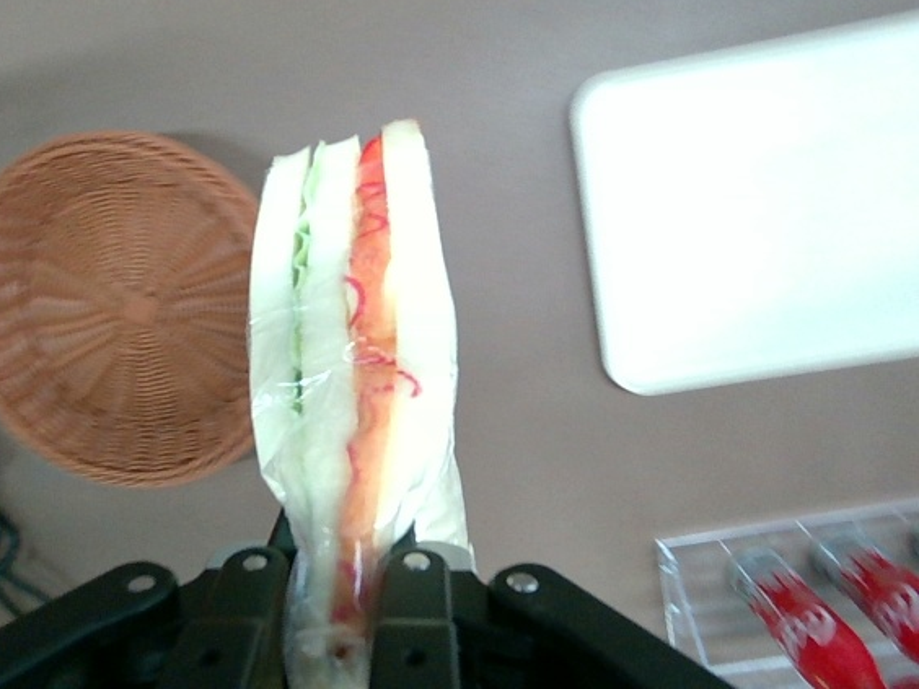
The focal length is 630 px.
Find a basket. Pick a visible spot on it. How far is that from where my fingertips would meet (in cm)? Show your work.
Where the fingertips would meet: pixel (355, 508), depth ~ 16.3 cm
Basket: pixel (101, 253), depth ~ 54.0 cm
Ahead = object depth - fingertip depth = 54.0 - 16.3 = 37.7 cm
Right of the fingertips ~ -24.5 cm
Down from the fingertips ~ -9.8 cm
Straight-line distance = sqrt(ahead**2 + right**2 + down**2) = sqrt(37.7**2 + (-24.5)**2 + (-9.8)**2) = 46.0 cm
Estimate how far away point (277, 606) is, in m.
0.104
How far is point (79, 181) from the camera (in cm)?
51.4
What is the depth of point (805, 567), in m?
0.568
